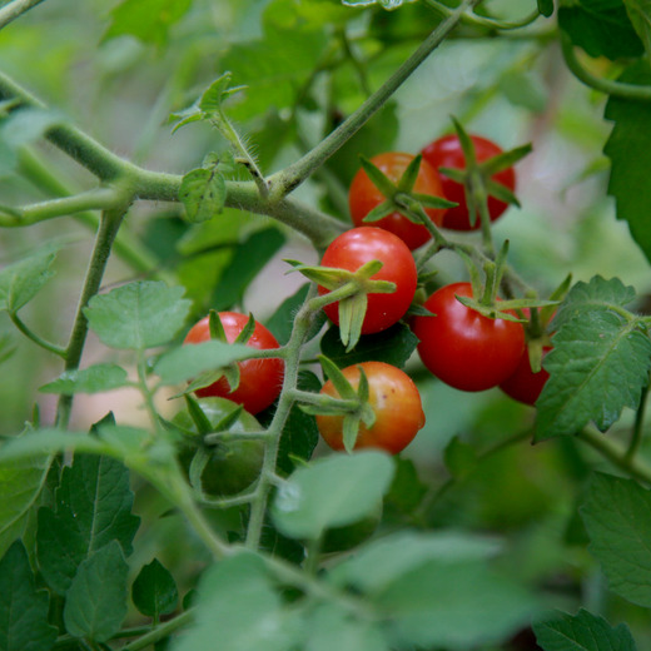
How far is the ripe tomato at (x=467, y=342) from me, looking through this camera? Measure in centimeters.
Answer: approx. 23.3 cm
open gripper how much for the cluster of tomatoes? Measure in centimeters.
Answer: approx. 7.9 cm
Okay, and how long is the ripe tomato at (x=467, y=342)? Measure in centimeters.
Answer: approx. 2.5 cm
